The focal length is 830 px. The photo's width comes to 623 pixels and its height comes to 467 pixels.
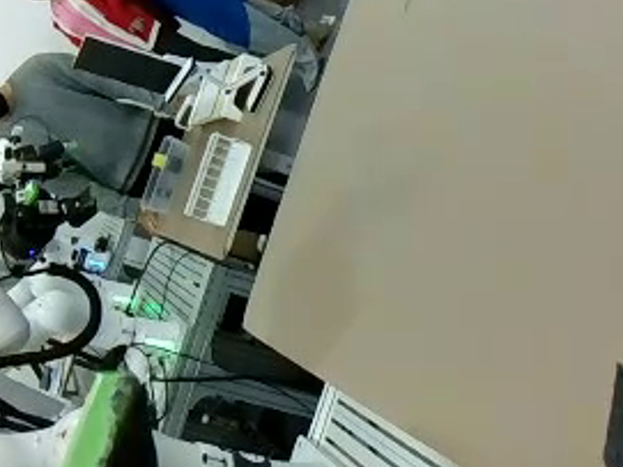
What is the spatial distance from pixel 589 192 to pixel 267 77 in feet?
6.294

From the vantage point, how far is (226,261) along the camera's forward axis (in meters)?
2.239

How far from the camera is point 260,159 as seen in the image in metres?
2.263

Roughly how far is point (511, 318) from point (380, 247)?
0.936ft

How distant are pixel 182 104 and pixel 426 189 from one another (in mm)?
2332

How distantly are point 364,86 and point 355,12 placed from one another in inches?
8.02

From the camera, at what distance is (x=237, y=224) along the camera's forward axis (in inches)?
88.75

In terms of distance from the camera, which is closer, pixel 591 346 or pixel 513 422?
pixel 591 346

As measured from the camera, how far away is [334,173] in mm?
1132

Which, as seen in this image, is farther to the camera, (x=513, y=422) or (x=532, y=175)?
(x=532, y=175)

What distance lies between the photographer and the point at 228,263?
2.248 meters

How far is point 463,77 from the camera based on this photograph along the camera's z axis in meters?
0.871

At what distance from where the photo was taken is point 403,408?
2.537 feet

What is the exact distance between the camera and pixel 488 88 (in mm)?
816

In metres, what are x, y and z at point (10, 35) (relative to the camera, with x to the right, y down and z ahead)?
(-1.623, -1.032, 4.181)

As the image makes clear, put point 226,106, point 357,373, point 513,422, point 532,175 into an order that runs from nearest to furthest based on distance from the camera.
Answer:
point 513,422, point 532,175, point 357,373, point 226,106

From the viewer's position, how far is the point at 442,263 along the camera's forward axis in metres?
0.793

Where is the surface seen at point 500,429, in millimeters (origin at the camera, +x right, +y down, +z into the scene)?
(146, 154, 630)

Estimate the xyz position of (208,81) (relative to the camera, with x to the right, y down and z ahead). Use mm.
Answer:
(-378, -546, 2971)

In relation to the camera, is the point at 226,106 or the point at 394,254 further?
the point at 226,106

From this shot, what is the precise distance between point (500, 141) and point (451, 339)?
0.191 metres

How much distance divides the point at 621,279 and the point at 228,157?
195.7 cm

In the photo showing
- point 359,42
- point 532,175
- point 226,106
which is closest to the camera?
point 532,175
